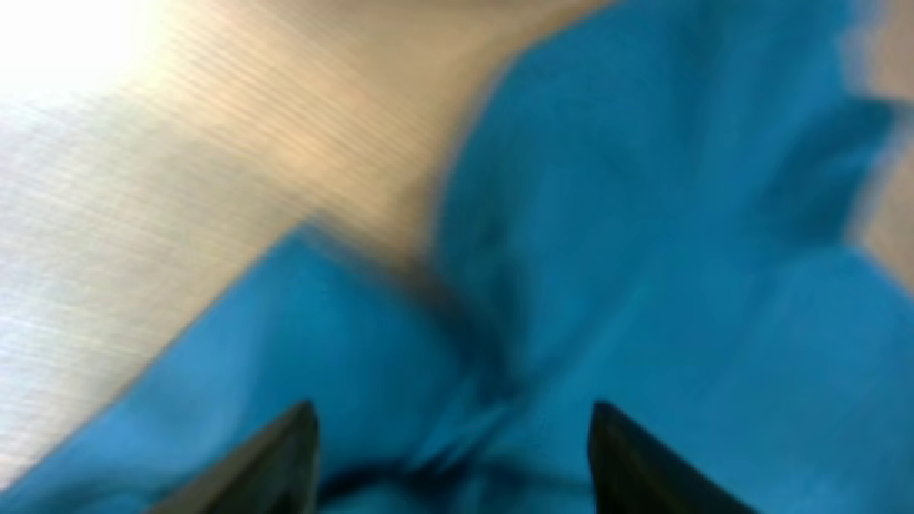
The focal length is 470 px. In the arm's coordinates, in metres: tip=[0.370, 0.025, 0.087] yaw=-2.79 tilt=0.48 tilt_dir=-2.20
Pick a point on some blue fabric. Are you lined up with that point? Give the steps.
Blue fabric: pixel (667, 290)
Going straight down, the gripper lands at: (358, 301)
Gap right in the picture ≈ 0.164 m
Gap up in the picture ≈ -0.012 m (as if seen from straight overhead; perspective puts the point's pixel above the landing spot)
Picture right, in the arm's axes = (cos(yaw), sin(yaw)) = (cos(-2.79), sin(-2.79)) = (-0.939, -0.344)
Picture up, in the arm's axes = (-sin(yaw), cos(yaw)) = (0.344, -0.939)
Move = gap right × picture right + gap up × picture up = 0.164 × (-0.939, -0.344) + (-0.012) × (0.344, -0.939) = (-0.158, -0.045) m
Target = tip + move = (0.370, 0.025) + (-0.158, -0.045) = (0.212, -0.020) m
Length of the move = √((-0.158)² + (-0.045)²) = 0.164 m
Lined up (within 0.02 m)? 0.164 ≥ 0.02, so no
